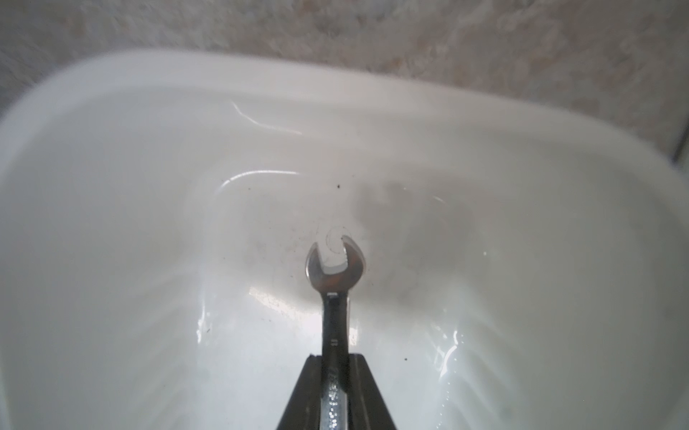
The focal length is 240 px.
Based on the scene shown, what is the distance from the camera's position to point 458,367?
0.128 m

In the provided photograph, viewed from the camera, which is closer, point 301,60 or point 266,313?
point 301,60

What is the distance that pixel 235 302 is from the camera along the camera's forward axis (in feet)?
0.392

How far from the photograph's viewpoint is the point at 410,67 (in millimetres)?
101

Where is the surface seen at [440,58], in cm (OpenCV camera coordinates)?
(4.3, -6.3, 10.0)

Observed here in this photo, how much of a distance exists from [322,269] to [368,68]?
0.085 m

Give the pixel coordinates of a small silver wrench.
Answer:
(335,282)

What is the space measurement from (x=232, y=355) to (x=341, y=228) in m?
0.085

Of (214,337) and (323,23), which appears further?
(214,337)

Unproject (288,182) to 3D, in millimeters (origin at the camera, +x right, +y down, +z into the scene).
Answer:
(-21, -16, 106)

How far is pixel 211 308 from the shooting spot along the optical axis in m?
0.120

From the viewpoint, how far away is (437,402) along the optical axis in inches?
5.22

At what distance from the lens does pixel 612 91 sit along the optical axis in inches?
3.97

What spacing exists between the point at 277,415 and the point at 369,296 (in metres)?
0.082

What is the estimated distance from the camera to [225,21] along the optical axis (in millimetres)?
102

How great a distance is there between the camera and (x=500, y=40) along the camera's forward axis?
0.324 ft

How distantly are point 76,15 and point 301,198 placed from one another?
121mm
